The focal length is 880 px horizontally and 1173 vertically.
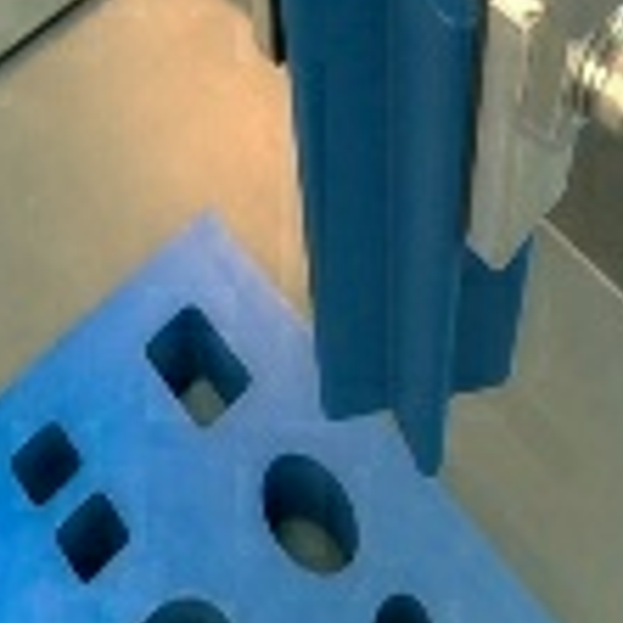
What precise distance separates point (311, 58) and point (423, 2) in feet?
0.06

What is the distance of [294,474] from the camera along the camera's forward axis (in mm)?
377

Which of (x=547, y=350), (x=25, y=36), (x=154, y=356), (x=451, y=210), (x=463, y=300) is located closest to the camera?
(x=451, y=210)

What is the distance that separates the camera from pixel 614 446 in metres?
0.42

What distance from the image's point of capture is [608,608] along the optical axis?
38.9 centimetres

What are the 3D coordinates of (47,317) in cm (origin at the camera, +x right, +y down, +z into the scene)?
(-13.4, 0.2, 45.5)

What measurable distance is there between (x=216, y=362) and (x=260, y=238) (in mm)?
84

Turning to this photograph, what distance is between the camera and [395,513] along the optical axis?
35.5cm

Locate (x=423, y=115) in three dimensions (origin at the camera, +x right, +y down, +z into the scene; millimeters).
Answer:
(16, -20, 120)

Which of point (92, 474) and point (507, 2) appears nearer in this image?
point (507, 2)

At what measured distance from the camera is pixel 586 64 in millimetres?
106

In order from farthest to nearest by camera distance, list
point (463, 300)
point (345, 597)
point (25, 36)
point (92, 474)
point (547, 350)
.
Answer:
point (25, 36), point (547, 350), point (92, 474), point (345, 597), point (463, 300)

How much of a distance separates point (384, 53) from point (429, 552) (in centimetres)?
24.9

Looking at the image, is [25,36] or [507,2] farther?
[25,36]

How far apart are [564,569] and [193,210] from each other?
0.783 feet

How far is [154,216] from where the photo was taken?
482 millimetres

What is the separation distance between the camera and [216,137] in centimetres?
50.6

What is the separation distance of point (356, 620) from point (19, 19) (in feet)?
1.15

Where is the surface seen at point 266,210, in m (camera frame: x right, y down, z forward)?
(-0.024, -0.042, 0.484)

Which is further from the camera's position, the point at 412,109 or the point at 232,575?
the point at 232,575

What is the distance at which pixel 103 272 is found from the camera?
466 millimetres

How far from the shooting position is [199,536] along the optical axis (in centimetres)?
35.1

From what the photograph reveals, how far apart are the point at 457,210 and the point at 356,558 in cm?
23.7
